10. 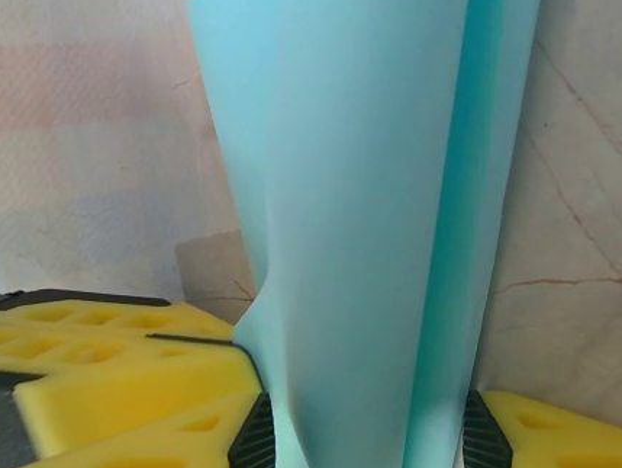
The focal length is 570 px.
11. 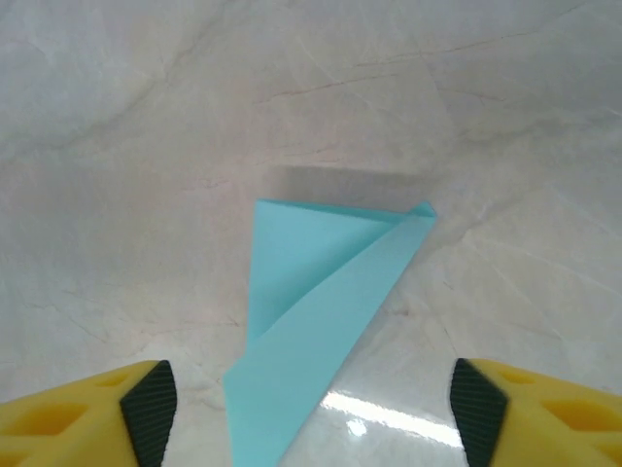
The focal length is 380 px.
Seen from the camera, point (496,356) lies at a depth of 16.4 centimeters.
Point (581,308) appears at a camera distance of 15.0 centimeters.
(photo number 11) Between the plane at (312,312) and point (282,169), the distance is 7.5 centimeters.
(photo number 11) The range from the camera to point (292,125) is 19.7 centimeters.
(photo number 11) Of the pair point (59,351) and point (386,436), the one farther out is point (59,351).
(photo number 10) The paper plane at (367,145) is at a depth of 7.9 centimeters.
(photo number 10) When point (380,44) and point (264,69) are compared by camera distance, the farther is point (264,69).
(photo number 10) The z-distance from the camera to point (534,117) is 7.3 centimeters.
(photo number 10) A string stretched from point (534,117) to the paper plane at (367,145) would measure 2.3 centimeters.
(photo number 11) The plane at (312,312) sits 18.6 centimeters from the camera.
